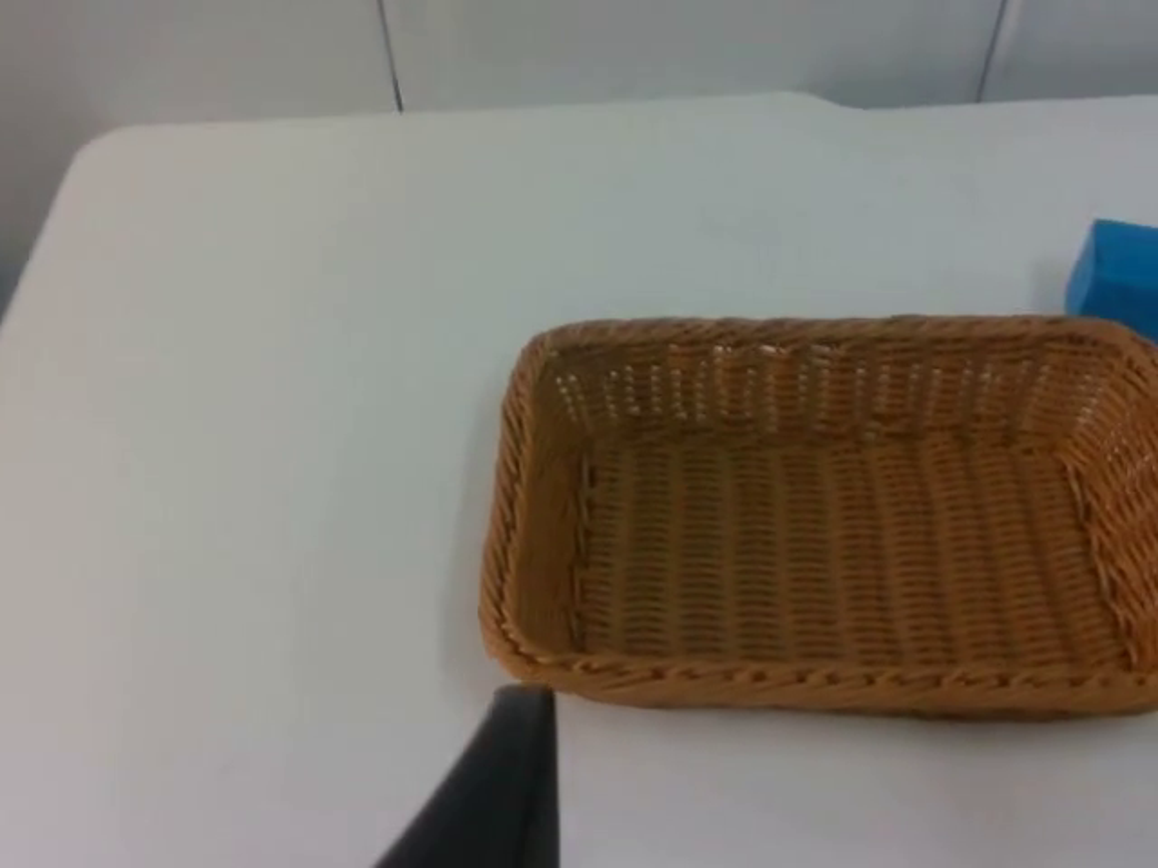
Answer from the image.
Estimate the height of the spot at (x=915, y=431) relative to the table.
~0.015 m
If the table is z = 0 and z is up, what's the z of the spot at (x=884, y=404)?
~0.029 m
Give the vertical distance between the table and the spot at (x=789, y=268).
~0.000 m
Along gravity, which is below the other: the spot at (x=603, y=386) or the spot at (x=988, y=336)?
the spot at (x=603, y=386)
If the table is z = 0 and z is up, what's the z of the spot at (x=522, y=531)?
~0.061 m
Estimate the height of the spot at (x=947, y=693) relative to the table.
~0.060 m
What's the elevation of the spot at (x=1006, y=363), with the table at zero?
~0.050 m
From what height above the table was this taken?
~0.420 m
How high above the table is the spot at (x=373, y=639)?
~0.000 m
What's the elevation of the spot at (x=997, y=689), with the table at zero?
~0.062 m
